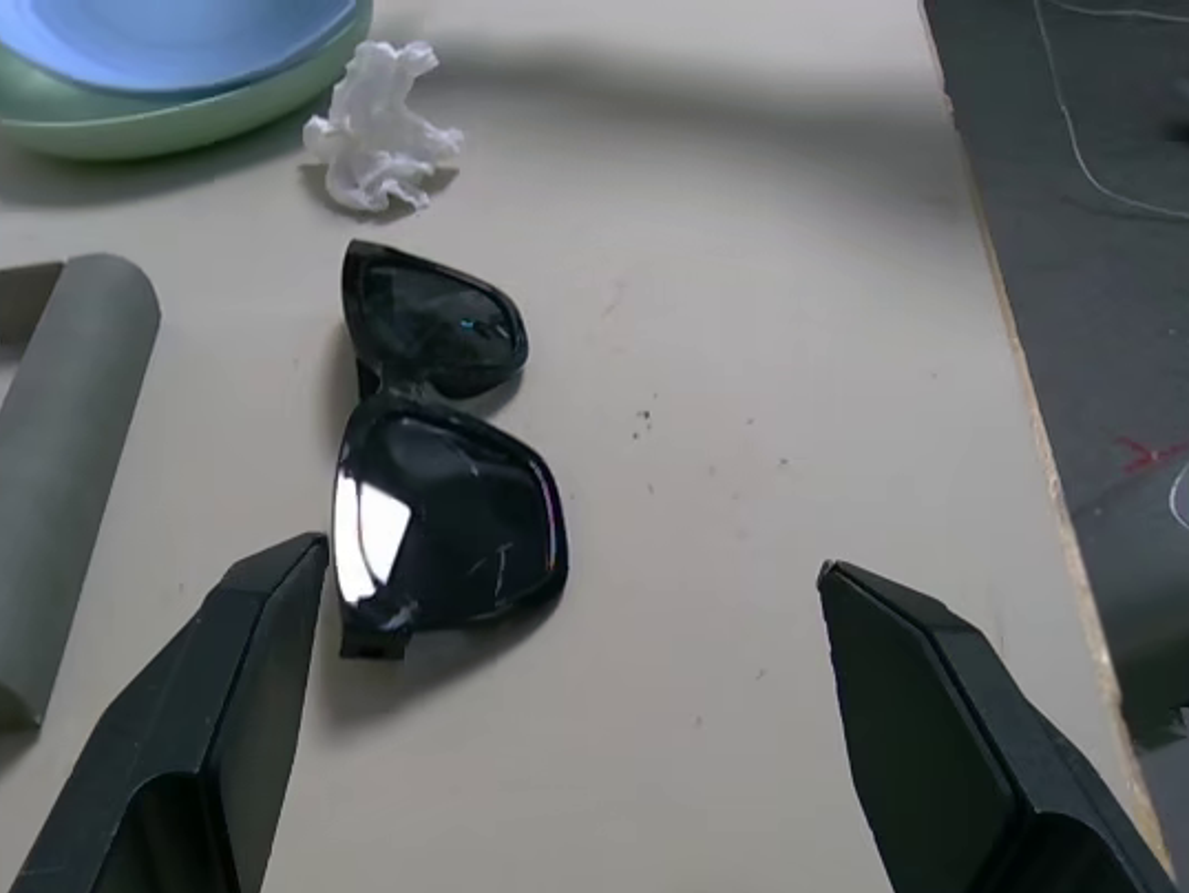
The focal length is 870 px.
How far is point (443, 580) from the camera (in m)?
0.199
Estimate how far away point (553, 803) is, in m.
0.171
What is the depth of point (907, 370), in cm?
24.4
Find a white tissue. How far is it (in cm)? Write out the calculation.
Location: (376, 149)
Edges: (334, 91), (443, 163)
Size in pixels = sqrt((443 - 334)^2 + (163 - 91)^2) = 131 px
True size ≈ 4.9 cm
Distance from the camera = focal length * true size / size in pixels = 870 * 4.9 / 131 = 32.5 cm
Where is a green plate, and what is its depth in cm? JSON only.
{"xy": [51, 116], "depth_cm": 39.3}
